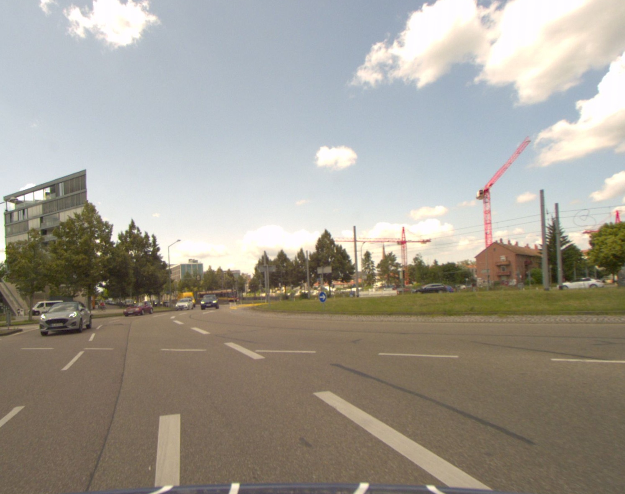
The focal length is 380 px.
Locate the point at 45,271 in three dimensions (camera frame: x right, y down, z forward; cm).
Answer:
(-2426, 199, 3040)

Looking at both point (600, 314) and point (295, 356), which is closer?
point (295, 356)

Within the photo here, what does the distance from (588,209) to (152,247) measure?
152 ft

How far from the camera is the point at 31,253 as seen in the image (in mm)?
33056

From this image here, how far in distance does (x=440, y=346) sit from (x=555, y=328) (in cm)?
448

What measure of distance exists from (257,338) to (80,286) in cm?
3379

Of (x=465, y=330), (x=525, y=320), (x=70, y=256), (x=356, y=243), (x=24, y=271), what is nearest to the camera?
(x=465, y=330)

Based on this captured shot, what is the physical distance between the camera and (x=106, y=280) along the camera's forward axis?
41081 mm

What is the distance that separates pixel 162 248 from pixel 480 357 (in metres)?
50.0

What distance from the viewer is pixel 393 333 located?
12.4m

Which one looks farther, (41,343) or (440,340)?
(41,343)

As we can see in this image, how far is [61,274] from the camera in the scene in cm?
3611

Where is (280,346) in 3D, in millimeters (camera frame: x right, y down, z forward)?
(-982, 2760, 10355)

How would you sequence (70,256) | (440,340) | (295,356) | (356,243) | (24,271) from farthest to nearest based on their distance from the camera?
(356,243), (70,256), (24,271), (440,340), (295,356)

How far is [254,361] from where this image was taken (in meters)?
8.37

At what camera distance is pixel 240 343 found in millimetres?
11223

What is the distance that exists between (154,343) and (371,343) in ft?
23.6

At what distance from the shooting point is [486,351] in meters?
9.15

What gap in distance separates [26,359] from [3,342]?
6.68m

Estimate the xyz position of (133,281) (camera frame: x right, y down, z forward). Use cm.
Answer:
(-2158, 387, 4206)

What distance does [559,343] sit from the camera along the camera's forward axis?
10066 mm

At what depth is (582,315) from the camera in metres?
14.3
